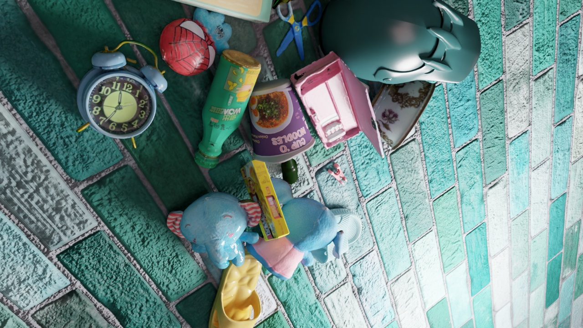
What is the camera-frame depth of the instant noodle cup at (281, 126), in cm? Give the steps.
Edge pixels: (280, 78), (280, 163)
Real size parallel to the image plane ~ 15.3 cm
Apparent size = 163 - 78 = 85 px
Focal length ~ 420 px
Depth = focal length * real size / apparent size = 420 * 15.3 / 85 = 75.6 cm
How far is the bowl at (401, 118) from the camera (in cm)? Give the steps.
Edge pixels: (433, 83), (392, 149)
Real size parallel to the image plane ~ 16.4 cm
Apparent size = sqrt((433 - 392)**2 + (149 - 83)**2) = 78 px
Depth = focal length * real size / apparent size = 420 * 16.4 / 78 = 88.3 cm
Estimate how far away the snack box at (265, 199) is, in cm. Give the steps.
Edge pixels: (251, 160), (277, 238)
Real size parallel to the image plane ~ 15.7 cm
Apparent size = sqrt((277 - 251)**2 + (238 - 160)**2) = 82 px
Depth = focal length * real size / apparent size = 420 * 15.7 / 82 = 80.4 cm
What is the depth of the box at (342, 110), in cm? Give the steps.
Edge pixels: (329, 52), (383, 157)
Real size parallel to the image plane ~ 21.8 cm
Apparent size = sqrt((383 - 329)**2 + (157 - 52)**2) = 118 px
Depth = focal length * real size / apparent size = 420 * 21.8 / 118 = 77.6 cm
